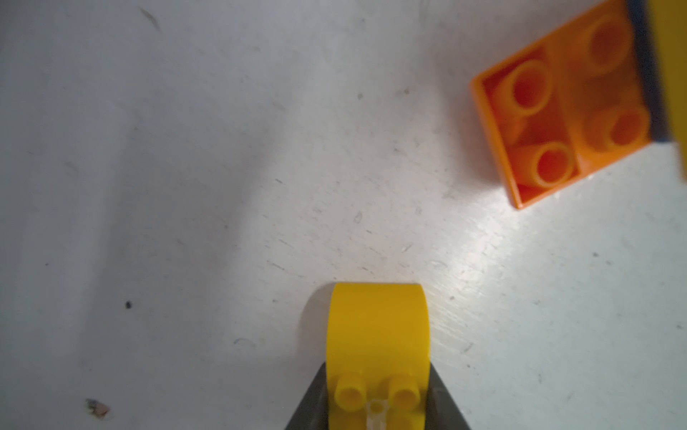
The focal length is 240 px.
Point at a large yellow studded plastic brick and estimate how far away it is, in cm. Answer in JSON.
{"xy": [394, 362], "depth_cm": 7.3}
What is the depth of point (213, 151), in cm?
7.6
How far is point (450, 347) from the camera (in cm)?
9.1
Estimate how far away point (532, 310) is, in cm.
8.6
